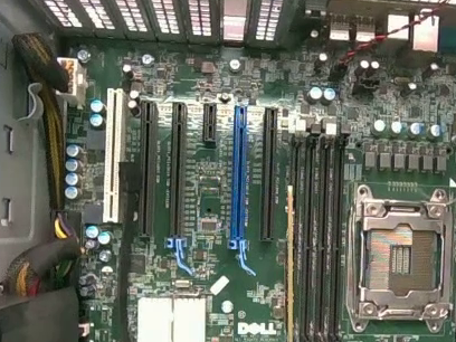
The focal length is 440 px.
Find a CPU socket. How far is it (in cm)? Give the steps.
Location: (399, 239)
Edge pixels: (399, 319), (401, 201)
Apparent size = √((401 - 399)² + (319 - 201)²) = 118 px
Real size ≈ 8.3 cm
Depth = focal length × real size / apparent size = 440 × 8.3 / 118 = 30.9 cm
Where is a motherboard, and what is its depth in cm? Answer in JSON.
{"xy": [303, 228], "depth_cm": 30.4}
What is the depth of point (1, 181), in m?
0.226
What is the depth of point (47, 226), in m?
0.282
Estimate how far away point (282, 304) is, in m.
0.306
